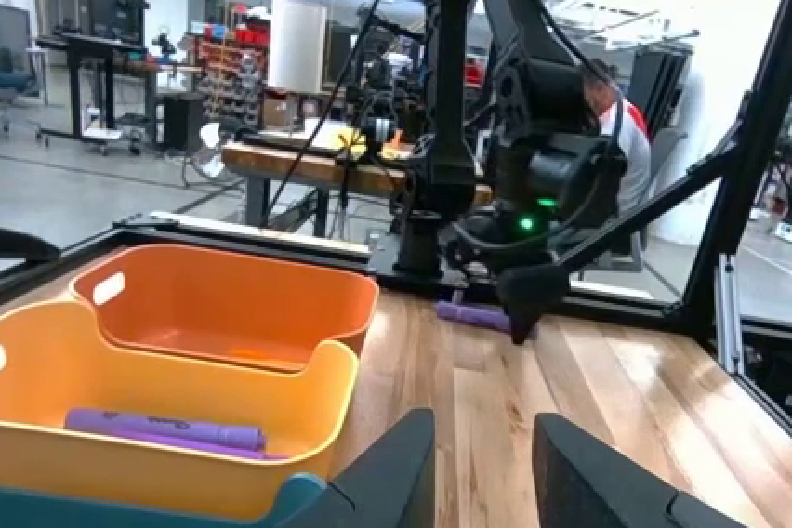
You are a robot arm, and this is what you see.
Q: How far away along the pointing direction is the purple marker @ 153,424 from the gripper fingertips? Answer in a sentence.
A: Measured along the approach axis, the fingertips are short of the purple marker @ 153,424 by 0.221 metres.
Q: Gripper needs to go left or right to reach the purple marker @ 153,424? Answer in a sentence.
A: From the hand's current position, the purple marker @ 153,424 is to the left.
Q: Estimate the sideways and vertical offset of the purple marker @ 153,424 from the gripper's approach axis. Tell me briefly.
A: It's 0.183 metres left and 0.116 metres down.
